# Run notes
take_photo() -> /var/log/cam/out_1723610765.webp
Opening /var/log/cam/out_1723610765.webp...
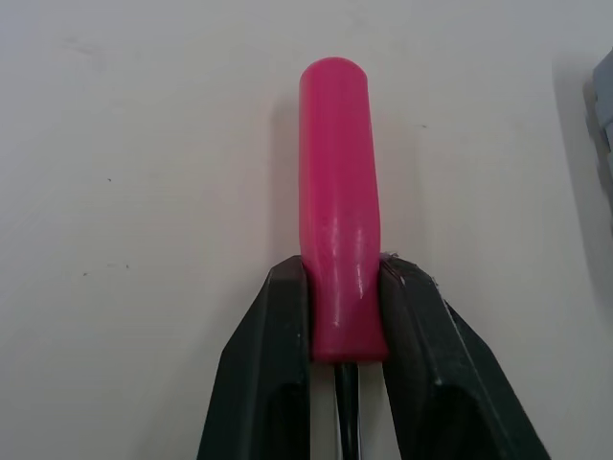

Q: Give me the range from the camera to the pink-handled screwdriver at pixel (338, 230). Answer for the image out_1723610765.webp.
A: around 3.5 inches
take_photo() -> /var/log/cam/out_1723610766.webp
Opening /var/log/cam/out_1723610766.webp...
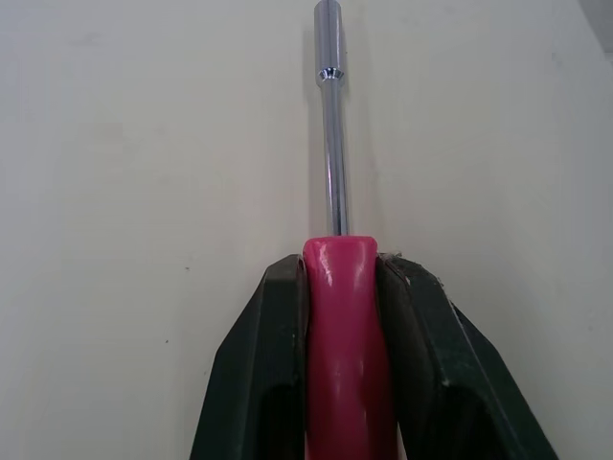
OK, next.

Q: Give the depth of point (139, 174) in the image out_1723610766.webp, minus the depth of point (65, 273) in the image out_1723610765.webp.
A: 0.8 inches
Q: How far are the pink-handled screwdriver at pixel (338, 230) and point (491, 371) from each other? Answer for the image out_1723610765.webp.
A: around 1.7 inches
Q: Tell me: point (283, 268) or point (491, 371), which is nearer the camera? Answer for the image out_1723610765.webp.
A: point (491, 371)
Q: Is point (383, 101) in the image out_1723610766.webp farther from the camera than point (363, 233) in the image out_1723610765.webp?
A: yep
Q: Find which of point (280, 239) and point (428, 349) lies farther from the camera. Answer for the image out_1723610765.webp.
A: point (280, 239)
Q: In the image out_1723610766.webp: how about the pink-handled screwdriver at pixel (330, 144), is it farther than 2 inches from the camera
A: yep
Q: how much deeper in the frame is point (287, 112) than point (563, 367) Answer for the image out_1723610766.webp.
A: around 1.1 inches
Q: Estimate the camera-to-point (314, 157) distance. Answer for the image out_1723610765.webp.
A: around 3.9 inches
